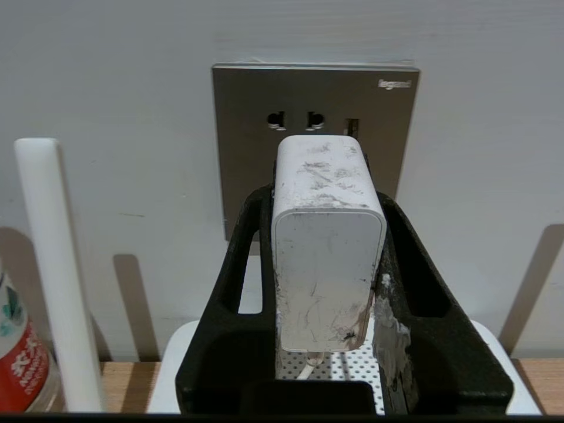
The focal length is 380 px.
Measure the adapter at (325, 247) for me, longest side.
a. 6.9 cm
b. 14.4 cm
a.

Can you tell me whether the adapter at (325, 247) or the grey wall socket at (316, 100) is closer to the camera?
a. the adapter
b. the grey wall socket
a.

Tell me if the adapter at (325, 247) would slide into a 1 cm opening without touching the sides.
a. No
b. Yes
a.

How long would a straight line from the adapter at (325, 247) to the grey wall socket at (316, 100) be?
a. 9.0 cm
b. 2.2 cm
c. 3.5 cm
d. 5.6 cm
a.

